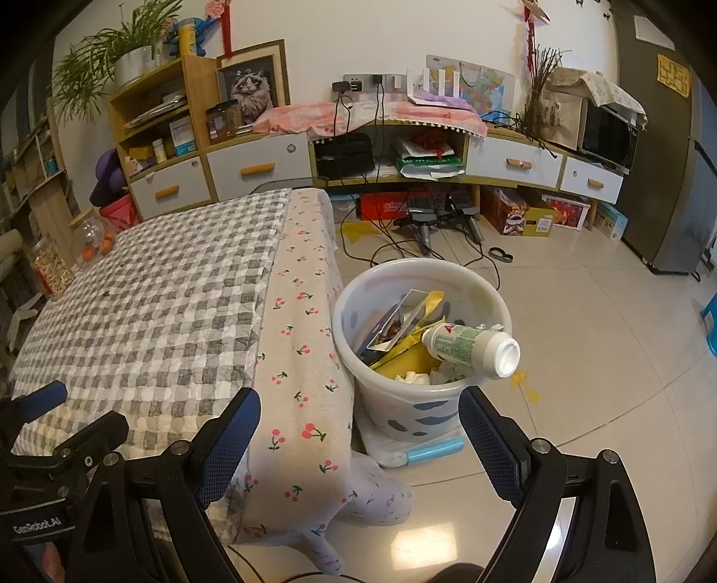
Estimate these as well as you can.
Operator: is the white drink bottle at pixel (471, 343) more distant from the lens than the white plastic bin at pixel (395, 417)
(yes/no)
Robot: no
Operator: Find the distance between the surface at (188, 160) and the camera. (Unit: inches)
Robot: It's 28.6 inches away.
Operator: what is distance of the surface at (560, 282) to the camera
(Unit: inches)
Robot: I'd estimate 30.0 inches.
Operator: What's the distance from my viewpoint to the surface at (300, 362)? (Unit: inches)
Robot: Maybe 9.0 inches.
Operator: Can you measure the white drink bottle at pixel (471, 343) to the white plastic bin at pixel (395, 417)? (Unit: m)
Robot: 0.138 metres or so.
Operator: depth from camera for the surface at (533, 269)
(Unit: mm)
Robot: Maybe 809 millimetres.
